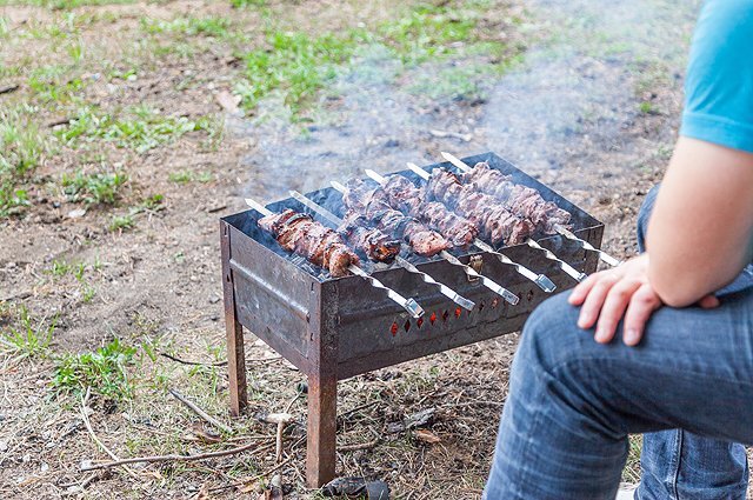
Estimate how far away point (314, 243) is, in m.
3.418
